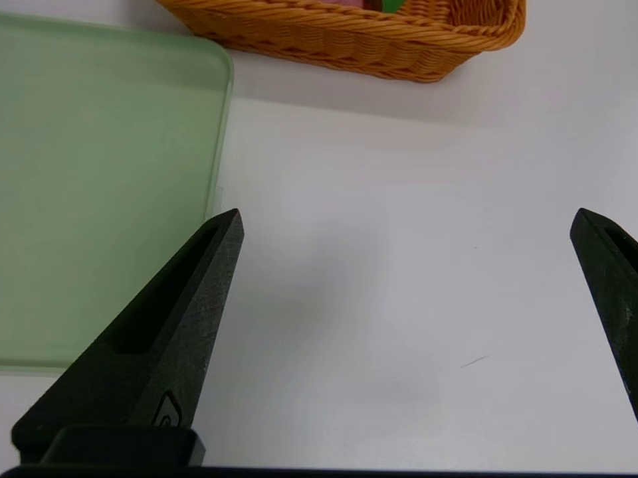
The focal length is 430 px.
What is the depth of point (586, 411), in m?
0.308
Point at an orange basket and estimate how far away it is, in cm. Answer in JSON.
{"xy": [351, 37], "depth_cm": 32.0}
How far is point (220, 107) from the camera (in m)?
0.351
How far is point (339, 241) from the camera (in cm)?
32.7
